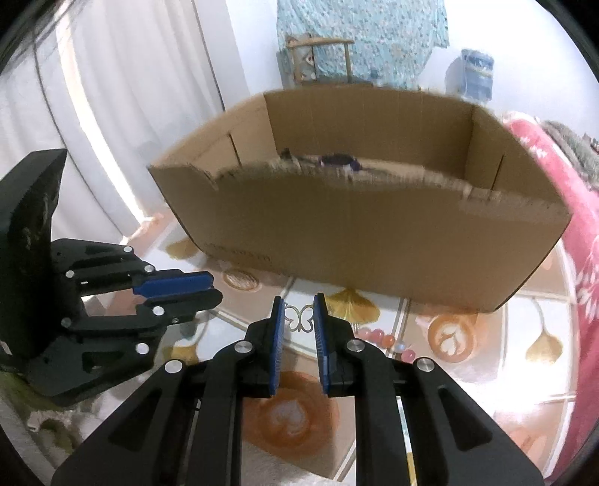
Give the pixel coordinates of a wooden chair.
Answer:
[348,61]

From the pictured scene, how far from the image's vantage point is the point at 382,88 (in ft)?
0.711

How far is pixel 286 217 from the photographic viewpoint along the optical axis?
0.137 meters

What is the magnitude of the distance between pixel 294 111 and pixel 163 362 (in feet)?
1.093

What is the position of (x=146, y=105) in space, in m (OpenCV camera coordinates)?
(-0.847, -0.802, 0.915)

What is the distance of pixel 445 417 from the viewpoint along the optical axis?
0.132 feet

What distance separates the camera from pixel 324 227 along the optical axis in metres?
0.133

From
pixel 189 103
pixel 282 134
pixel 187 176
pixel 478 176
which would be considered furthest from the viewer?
pixel 189 103

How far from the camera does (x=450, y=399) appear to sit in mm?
47

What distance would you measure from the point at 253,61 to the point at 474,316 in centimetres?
180.2

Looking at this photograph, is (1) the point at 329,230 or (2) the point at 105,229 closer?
(1) the point at 329,230

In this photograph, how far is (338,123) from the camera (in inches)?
10.79

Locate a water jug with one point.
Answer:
(473, 76)

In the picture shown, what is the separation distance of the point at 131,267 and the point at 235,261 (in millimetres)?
101

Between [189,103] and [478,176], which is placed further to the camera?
[189,103]

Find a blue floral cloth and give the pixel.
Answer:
(363,33)

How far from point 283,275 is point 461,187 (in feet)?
0.508

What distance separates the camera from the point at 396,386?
6.2 centimetres

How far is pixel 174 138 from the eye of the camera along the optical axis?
46.09 inches

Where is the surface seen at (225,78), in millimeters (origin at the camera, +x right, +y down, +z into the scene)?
(-505, -1211, 1268)
